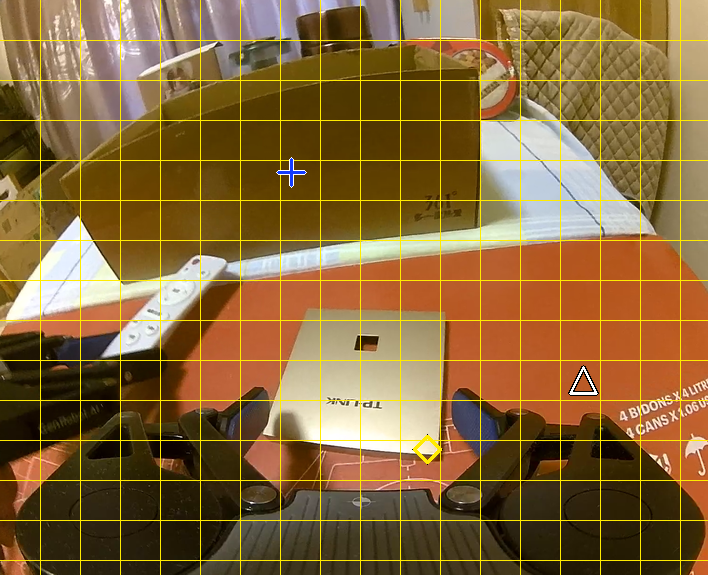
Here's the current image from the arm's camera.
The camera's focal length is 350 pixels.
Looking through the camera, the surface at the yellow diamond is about 14.2 centimetres away.
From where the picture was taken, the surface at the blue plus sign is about 22.6 centimetres away.
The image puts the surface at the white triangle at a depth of 15.5 centimetres.
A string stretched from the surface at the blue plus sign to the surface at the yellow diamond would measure 18.7 centimetres.
